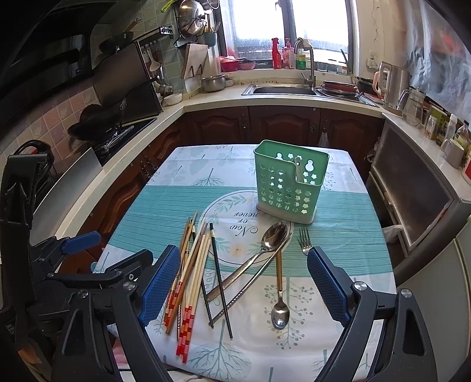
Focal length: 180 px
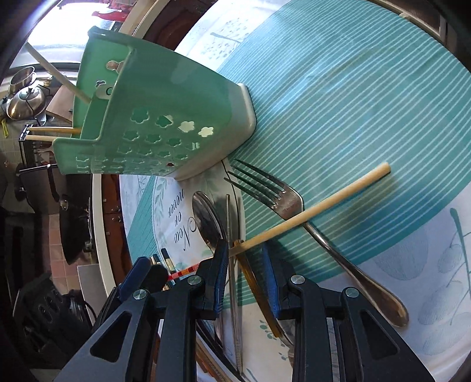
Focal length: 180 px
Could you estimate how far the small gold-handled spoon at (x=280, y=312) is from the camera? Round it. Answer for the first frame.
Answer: 24 centimeters
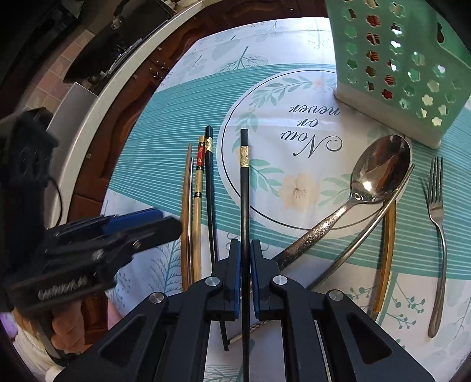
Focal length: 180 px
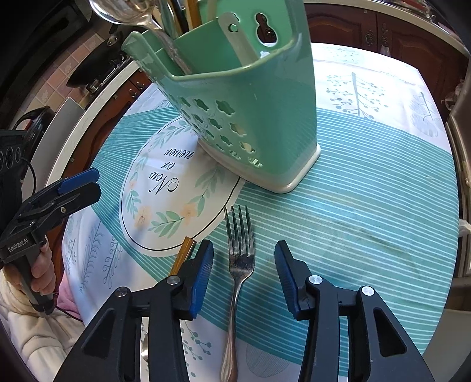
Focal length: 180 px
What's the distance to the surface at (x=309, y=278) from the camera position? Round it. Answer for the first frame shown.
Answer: 28 centimeters
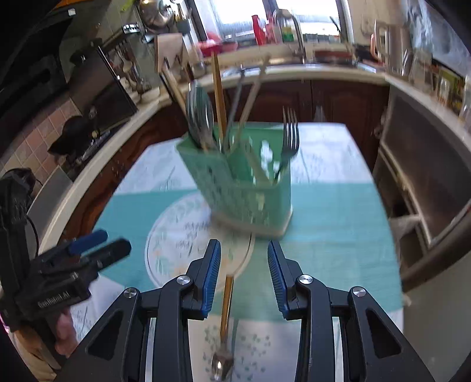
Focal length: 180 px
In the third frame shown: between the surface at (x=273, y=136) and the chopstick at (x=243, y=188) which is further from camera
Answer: The surface at (x=273, y=136)
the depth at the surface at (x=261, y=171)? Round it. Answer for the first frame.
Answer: 33 centimeters
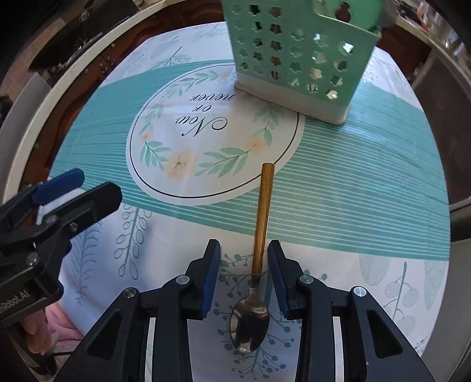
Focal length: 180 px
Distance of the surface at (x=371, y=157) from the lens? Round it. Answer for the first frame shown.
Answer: 84 centimeters
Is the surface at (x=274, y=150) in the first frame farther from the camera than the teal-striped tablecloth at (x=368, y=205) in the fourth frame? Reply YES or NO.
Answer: YES
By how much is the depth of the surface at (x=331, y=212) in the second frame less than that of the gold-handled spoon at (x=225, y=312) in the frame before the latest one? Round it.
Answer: 10 centimeters
